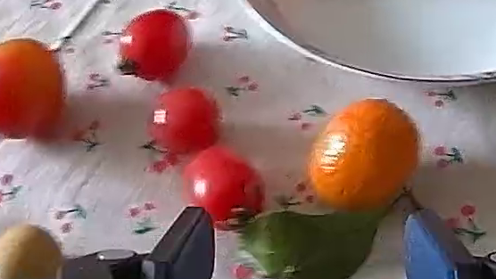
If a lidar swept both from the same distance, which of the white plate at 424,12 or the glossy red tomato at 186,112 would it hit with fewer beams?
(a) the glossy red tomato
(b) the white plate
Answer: (a) the glossy red tomato
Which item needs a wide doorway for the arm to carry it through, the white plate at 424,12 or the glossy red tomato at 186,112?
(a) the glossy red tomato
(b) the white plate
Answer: (b) the white plate
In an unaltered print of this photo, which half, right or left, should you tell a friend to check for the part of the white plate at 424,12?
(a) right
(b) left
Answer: (a) right
